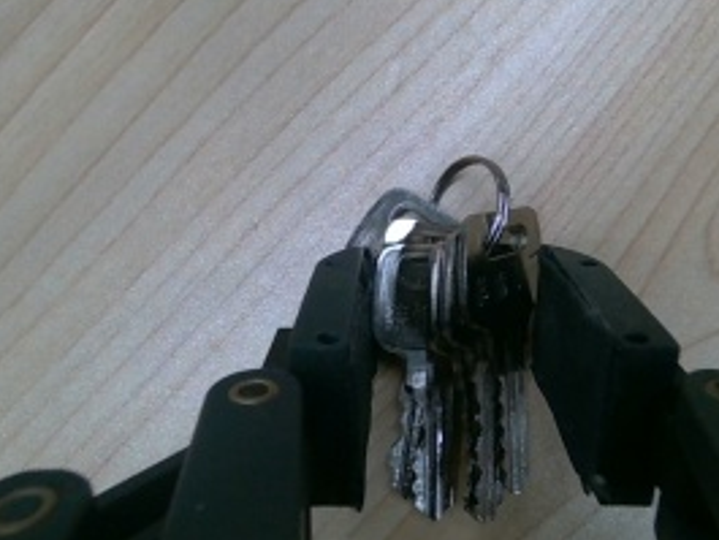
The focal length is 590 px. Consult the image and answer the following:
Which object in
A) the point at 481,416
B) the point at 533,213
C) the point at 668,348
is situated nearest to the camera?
the point at 668,348

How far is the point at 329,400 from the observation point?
7.2 centimetres

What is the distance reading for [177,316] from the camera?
4.66 inches

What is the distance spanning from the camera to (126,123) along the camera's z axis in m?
0.120

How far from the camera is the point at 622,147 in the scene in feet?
0.353

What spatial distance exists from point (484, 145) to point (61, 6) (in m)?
0.090

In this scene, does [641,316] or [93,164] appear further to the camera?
[93,164]

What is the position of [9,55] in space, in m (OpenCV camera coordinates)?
(-0.071, -0.044, 0.124)

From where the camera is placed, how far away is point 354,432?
0.241 ft

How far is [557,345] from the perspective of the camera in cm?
8.3

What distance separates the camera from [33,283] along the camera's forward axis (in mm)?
122

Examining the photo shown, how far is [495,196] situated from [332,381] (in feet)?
0.182

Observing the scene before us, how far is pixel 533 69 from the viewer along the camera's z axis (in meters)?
0.110

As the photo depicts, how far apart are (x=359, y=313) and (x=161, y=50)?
0.074 meters

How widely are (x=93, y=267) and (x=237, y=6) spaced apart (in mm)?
59

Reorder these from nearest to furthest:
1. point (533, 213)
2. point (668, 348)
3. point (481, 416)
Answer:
point (668, 348)
point (481, 416)
point (533, 213)

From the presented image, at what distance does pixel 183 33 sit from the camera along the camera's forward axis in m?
0.119

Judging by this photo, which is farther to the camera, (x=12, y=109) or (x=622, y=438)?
(x=12, y=109)

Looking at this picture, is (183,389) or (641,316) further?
(183,389)

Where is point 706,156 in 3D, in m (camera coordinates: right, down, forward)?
(0.065, -0.021, 0.106)

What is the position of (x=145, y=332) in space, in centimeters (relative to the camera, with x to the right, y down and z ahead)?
(-4.2, 1.2, 11.9)

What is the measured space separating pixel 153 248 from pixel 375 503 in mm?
66
